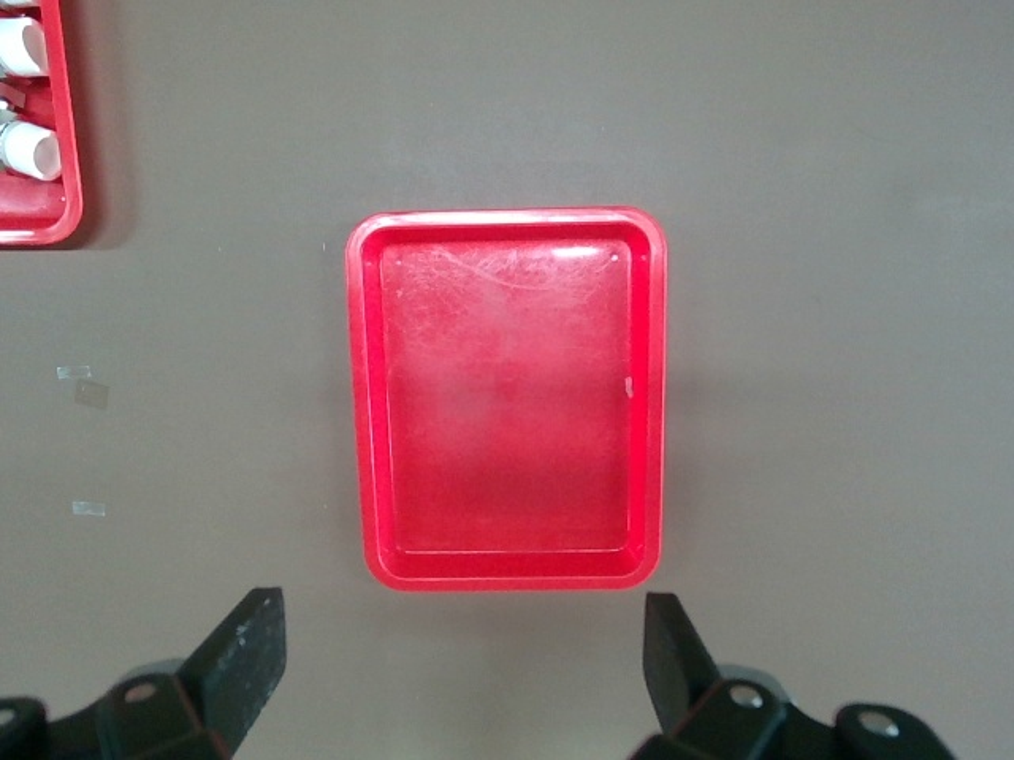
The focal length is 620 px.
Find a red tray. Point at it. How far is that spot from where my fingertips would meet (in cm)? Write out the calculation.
Where the fingertips would meet: pixel (470, 605), depth ≈ 16.4 cm
Red tray: pixel (503, 228), depth ≈ 51.4 cm
Ahead = object depth - fingertip depth = 51.4 - 16.4 = 35.0 cm
Right of the fingertips ≈ 0.4 cm
Down from the fingertips ≈ -18.9 cm
Total distance = √(ahead² + right² + down²) = √(35.0² + 0.4² + (-18.9)²) = 39.8 cm
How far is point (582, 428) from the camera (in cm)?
55.5
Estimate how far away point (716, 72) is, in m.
0.503
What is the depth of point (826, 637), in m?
0.583
